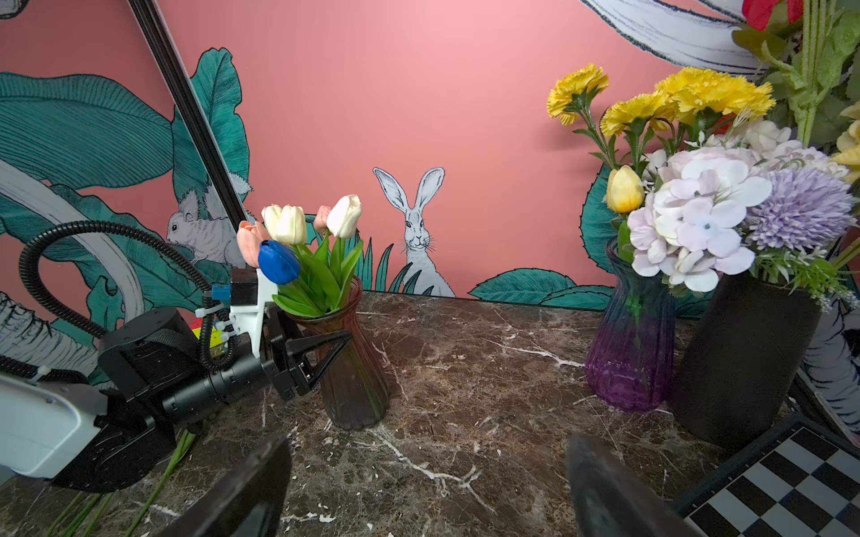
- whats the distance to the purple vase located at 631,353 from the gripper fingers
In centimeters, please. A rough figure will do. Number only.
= 41
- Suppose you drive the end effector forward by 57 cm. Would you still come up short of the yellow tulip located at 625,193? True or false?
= False
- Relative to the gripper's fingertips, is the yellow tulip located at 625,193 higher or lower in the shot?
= Higher
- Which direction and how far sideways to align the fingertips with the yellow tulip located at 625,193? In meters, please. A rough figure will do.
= 0.20 right
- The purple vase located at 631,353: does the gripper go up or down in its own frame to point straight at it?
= down
